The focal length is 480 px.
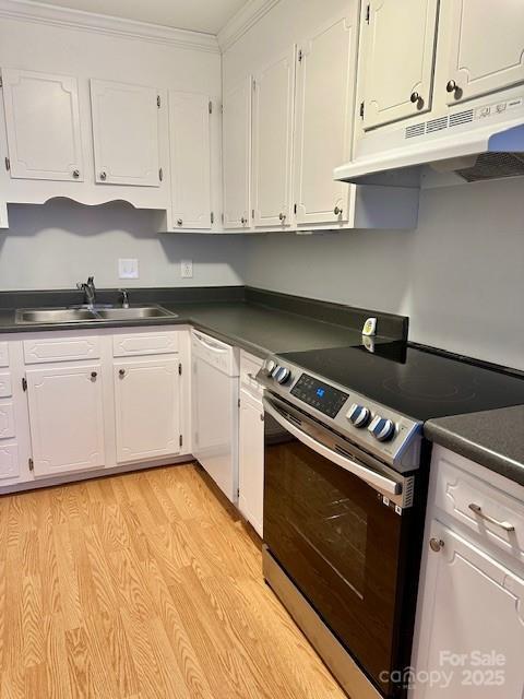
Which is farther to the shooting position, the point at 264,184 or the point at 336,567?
the point at 264,184

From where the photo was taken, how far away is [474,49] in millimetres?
1241

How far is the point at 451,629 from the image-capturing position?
3.51ft

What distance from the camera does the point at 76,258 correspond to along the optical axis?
9.62ft

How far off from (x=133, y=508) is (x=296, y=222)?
63.4 inches

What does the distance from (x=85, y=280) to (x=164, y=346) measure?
2.47 ft

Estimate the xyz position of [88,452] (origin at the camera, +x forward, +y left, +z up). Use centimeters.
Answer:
(262, 94, -56)

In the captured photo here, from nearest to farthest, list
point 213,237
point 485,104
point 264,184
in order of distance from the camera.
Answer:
point 485,104 → point 264,184 → point 213,237

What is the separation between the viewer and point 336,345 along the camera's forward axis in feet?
6.37

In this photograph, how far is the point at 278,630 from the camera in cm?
167

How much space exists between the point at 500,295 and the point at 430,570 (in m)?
0.90

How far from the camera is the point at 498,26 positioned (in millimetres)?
1178

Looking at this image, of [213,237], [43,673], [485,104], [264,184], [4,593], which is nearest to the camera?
[485,104]

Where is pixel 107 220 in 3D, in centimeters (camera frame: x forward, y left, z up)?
(298, 95, 80)

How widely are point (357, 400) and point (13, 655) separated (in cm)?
139

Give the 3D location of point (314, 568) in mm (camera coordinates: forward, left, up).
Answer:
(1512, -166, -687)

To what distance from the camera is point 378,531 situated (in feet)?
3.90

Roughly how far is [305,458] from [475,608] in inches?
24.6

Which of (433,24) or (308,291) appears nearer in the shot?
(433,24)

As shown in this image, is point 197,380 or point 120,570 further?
point 197,380

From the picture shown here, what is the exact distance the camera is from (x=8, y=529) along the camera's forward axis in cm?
224

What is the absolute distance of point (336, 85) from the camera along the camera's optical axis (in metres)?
1.80

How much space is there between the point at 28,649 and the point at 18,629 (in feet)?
0.35
